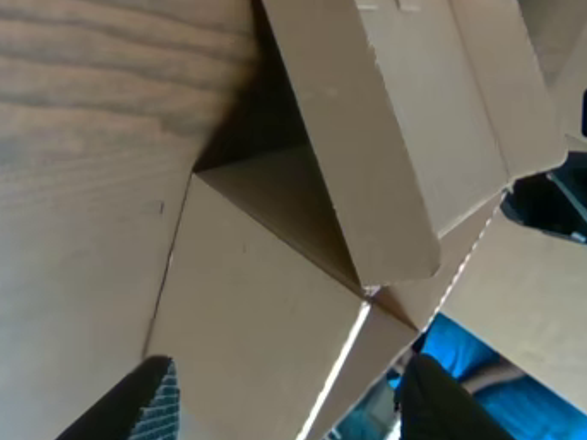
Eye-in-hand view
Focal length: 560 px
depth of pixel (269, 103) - 27.6 cm
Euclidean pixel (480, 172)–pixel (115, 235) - 20.4 cm
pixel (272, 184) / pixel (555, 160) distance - 18.9 cm
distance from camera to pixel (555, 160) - 34.5 cm
